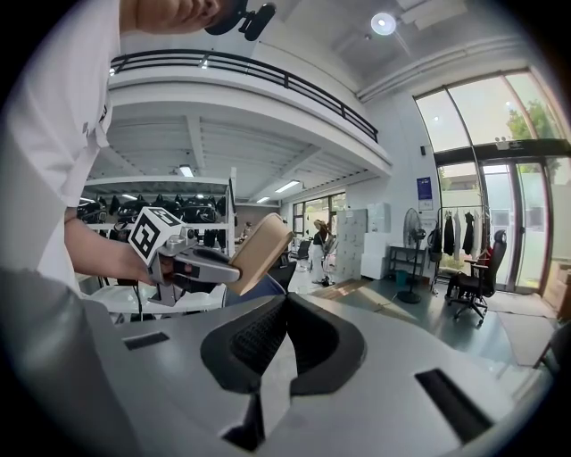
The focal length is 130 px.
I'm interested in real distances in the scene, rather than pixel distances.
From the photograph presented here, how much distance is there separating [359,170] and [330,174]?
0.789 metres

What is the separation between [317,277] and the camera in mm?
3206

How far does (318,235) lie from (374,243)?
1272 millimetres

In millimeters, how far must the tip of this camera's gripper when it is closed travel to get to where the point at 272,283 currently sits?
942

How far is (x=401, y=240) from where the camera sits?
247.6 centimetres

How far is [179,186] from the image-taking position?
1151mm

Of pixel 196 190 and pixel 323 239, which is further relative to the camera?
pixel 323 239

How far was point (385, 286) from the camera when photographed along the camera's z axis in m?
2.175

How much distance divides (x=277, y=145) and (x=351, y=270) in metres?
3.298

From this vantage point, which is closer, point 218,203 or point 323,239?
point 218,203

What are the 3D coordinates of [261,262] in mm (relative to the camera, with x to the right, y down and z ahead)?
(-38, 53, 203)

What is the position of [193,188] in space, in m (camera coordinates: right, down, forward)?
(-1.025, -0.436, 1.282)

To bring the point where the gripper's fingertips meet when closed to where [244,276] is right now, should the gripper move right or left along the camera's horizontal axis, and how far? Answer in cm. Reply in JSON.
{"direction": "left", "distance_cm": 6.1}

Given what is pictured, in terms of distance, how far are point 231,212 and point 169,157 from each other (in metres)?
2.543

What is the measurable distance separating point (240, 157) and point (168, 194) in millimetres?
1735

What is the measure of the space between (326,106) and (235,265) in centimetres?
304.2

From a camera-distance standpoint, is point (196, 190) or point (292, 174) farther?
point (292, 174)

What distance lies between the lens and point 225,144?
6.848 feet

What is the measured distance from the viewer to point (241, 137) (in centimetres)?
197.3

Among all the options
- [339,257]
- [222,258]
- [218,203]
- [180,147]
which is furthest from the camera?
[339,257]

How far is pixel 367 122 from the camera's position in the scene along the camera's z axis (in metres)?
2.499

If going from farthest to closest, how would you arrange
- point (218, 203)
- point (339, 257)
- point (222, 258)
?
point (339, 257) → point (218, 203) → point (222, 258)

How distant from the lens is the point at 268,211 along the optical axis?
17.437 ft

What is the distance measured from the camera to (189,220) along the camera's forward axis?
108.5 centimetres

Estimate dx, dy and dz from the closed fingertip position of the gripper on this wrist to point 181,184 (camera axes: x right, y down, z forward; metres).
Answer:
(-1.006, -0.479, 0.973)

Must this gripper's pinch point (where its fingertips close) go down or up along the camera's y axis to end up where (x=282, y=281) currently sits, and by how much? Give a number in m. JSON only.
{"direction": "down", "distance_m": 0.590}

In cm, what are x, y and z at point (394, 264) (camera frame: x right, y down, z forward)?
(244.0, 81.8, 250.2)
